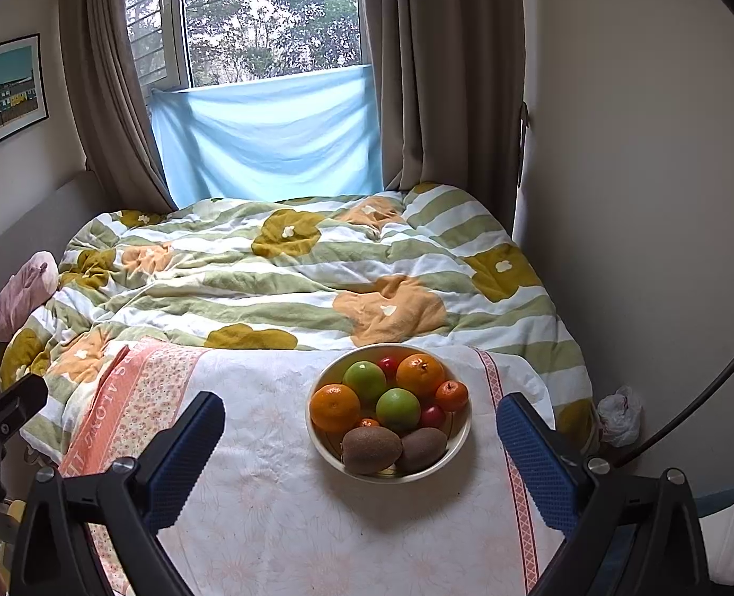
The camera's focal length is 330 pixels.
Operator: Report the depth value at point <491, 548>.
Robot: ~25 centimeters
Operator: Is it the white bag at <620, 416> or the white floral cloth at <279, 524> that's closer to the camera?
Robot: The white floral cloth
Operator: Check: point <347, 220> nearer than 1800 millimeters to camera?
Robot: Yes
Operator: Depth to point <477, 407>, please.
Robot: ~39 centimeters
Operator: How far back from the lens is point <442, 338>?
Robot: ~73 centimeters
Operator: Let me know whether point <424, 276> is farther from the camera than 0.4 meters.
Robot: Yes
